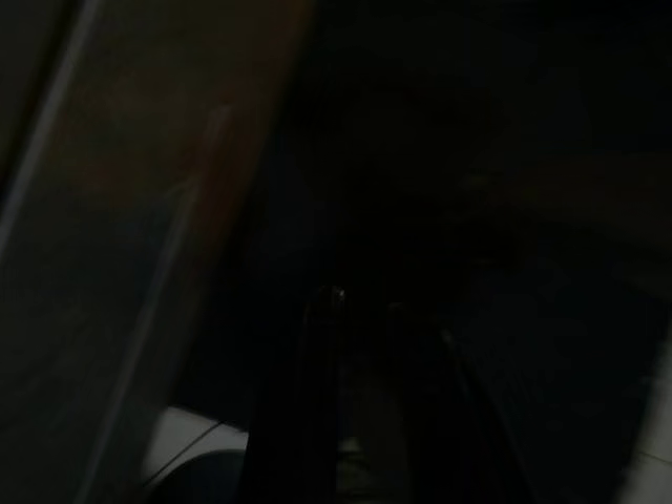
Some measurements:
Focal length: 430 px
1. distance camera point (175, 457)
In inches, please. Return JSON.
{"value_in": 29.8}
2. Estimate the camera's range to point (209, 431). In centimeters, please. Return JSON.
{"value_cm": 76.1}
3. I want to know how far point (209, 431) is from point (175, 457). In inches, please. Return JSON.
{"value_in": 3.0}
